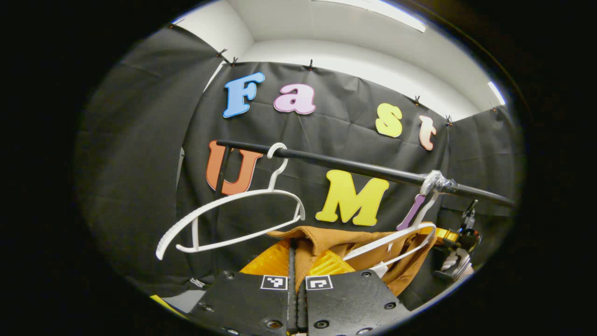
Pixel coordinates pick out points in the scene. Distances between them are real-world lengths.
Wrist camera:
1. What is the Euclidean distance between the point at column 409, row 190 and the point at column 364, row 264? No need to be exact.
731 mm.
2. How far from the camera would you say the point at column 195, row 79 is? No need to be exact.
532 mm.
3. Can you tell me which is farther away, the point at column 364, row 264 or the point at column 205, row 121?
The point at column 205, row 121.
4. From where this photo was taken, how far away is the point at column 291, row 170? No need to be exact.
675 mm.
5. Please verify whether the lens is less than 1000 mm from the point at column 409, row 190.
Yep.
6. How far into the scene is the point at column 354, row 73, counting from the camera? No need to be exact.
759 mm.
